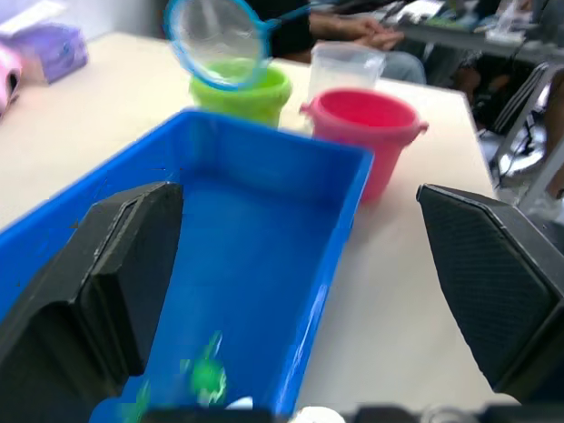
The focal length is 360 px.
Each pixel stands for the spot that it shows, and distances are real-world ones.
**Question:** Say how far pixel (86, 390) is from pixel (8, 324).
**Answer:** about 1.9 cm

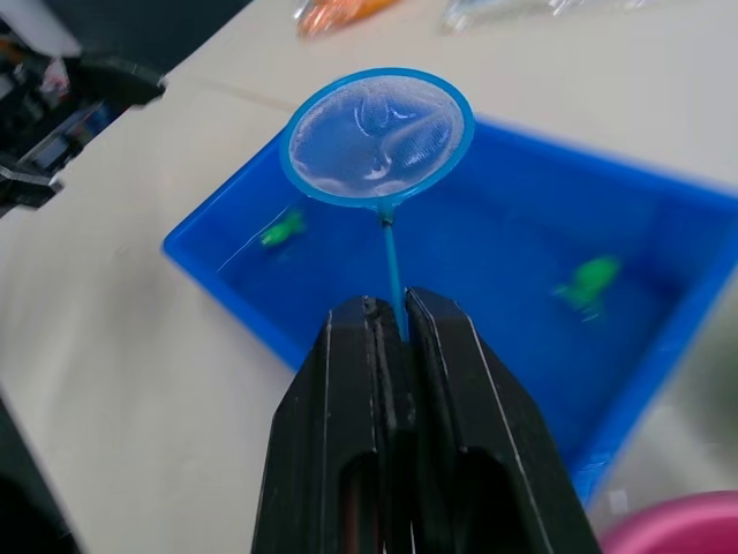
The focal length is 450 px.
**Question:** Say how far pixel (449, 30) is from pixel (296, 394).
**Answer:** about 53.5 cm

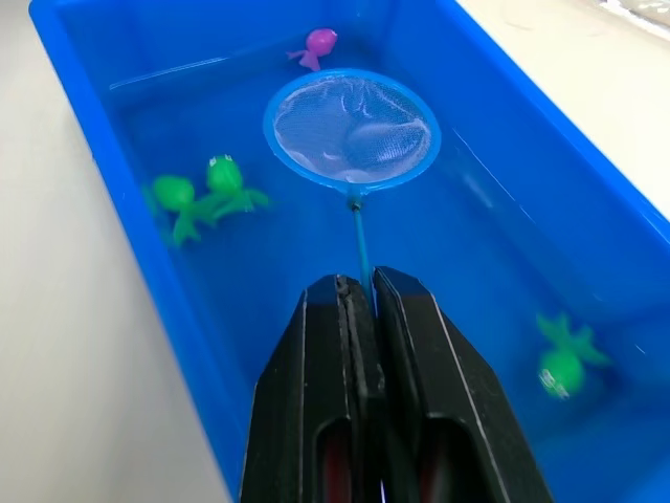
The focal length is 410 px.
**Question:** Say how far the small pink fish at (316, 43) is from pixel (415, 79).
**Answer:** about 6.4 cm

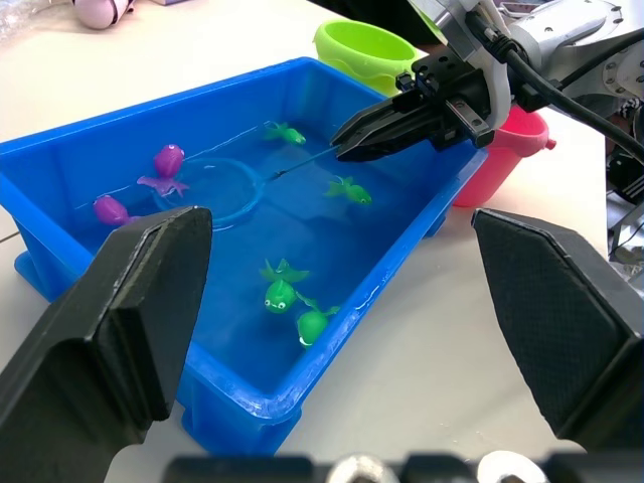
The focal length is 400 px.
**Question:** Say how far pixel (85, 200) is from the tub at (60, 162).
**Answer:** about 2.9 cm

